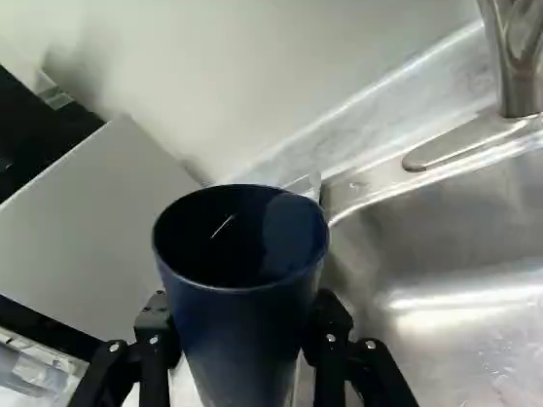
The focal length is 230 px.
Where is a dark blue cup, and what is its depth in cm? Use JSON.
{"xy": [241, 248], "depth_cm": 16.9}
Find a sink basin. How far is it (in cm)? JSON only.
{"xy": [433, 265], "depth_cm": 35.6}
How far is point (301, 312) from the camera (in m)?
0.101
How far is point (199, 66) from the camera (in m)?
0.399
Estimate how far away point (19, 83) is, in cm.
34.4
